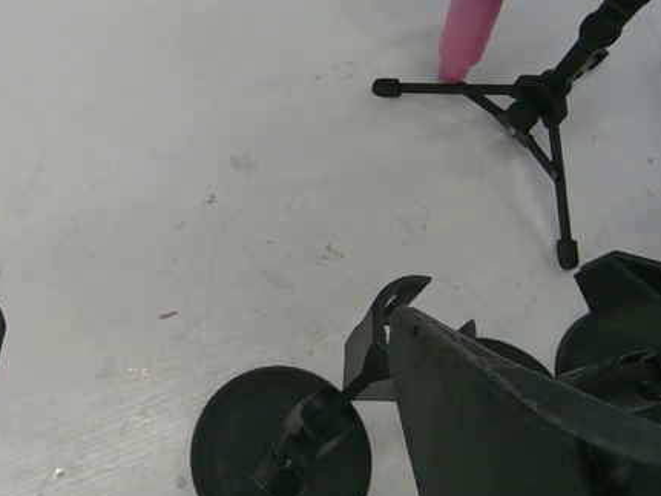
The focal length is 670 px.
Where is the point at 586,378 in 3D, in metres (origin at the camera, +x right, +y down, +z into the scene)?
(0.116, 0.060, 0.331)

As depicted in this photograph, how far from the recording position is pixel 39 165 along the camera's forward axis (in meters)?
0.470

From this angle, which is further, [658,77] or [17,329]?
[658,77]

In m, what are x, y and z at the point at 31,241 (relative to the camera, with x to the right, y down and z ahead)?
(-0.214, -0.004, 0.448)

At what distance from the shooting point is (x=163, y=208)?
47.8cm

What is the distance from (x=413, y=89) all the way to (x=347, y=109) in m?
0.052

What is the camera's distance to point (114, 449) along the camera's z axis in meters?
0.413

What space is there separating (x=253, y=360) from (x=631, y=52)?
418mm

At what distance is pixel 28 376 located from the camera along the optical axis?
1.365ft

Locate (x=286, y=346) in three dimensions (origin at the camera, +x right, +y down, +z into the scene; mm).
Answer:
(-32, 67, 459)

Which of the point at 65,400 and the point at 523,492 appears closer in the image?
the point at 523,492

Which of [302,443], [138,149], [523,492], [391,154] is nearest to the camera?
[523,492]

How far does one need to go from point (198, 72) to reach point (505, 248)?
0.272 meters

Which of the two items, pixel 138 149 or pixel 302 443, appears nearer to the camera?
pixel 302 443

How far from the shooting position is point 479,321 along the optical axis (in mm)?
494

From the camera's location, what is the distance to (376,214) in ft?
1.669

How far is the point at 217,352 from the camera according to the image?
0.448m

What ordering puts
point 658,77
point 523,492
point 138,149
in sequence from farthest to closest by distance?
1. point 658,77
2. point 138,149
3. point 523,492

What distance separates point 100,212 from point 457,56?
282 mm

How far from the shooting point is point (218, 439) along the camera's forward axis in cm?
41.9

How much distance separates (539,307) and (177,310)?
10.17 inches

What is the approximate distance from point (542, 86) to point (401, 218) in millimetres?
132

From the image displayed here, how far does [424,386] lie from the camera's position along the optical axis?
0.419 ft
